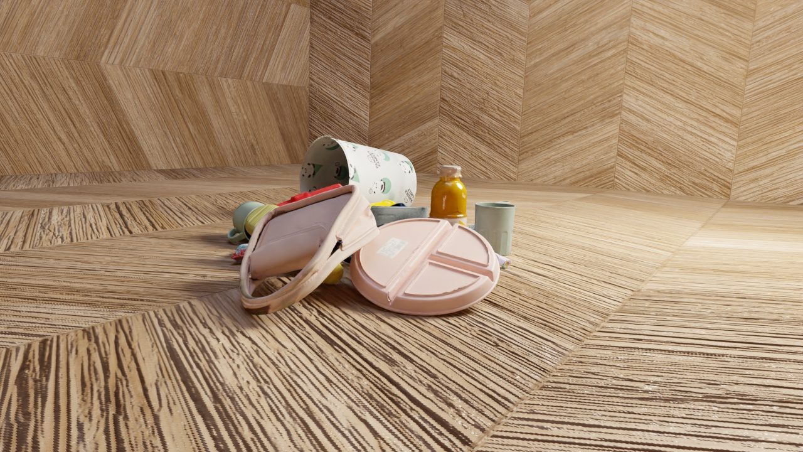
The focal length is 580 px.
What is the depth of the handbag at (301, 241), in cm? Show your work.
Edges: (242, 304), (368, 200)
Actual size: about 23.6 cm
Size in the image = sqrt((368 - 242)^2 + (304 - 200)^2) = 163 px
Distance from the camera = focal length * actual size / size in the image = 580 * 23.6 / 163 = 84.0 cm
